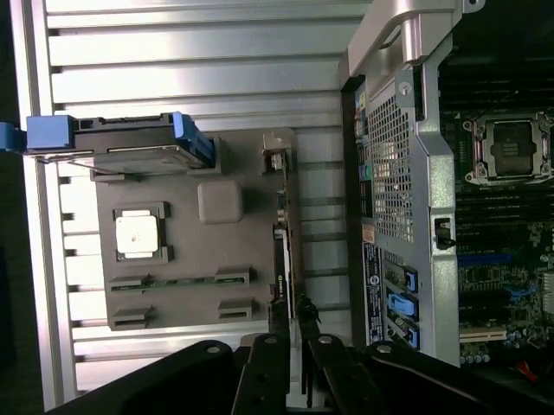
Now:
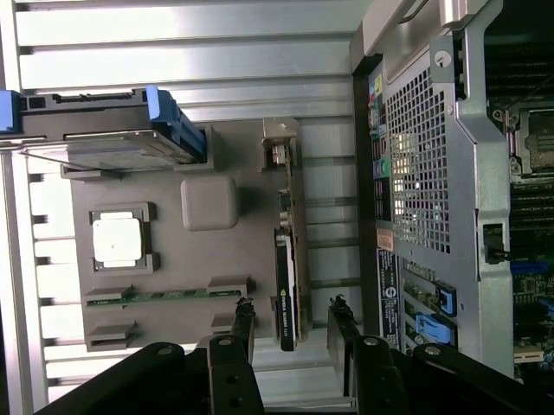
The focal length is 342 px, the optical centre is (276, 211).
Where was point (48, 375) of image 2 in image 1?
[76, 353]
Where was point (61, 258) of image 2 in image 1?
[86, 250]
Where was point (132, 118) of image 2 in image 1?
[160, 136]
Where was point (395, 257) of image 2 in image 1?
[378, 249]
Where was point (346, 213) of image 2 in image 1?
[336, 211]
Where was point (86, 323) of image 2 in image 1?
[110, 307]
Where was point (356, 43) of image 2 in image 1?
[343, 64]
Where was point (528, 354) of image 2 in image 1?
[493, 333]
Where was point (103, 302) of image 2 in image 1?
[125, 287]
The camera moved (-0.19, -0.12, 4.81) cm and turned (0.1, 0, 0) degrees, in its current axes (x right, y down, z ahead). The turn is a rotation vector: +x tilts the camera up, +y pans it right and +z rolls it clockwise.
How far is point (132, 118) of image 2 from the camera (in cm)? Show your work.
Match in image 1: (160, 136)
Lens distortion: small
Without the rotation = (160, 136) rotated by (-0.1, 0, 0) degrees = (160, 137)
Disparity in x = 160 − 132 = 28 px
Pixels from centre = 160 − 276 = -116 px
Depth = (focal length × move right − pixels from centre × move ahead) / disparity = (342 × (-0.19) − (-116) × 4.81) / 28 = (-64.98 − (-557.96)) / 28 = 492.98 / 28 = 17.6 cm
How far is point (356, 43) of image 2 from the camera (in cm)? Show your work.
Match in image 1: (343, 64)
Lens distortion: small
Without the rotation = (343, 64) rotated by (-0.1, 0, 0) degrees = (343, 65)
Disparity in y = 65 − 43 = 22 px
Pixels from centre = 65 − 211 = -146 px
Depth = (focal length × move down − pixels from centre × move ahead) / disparity = (342 × (-0.12) − (-146) × 4.81) / 22 = (-41.04 − (-702.26)) / 22 = 661.22 / 22 = 30.1 cm
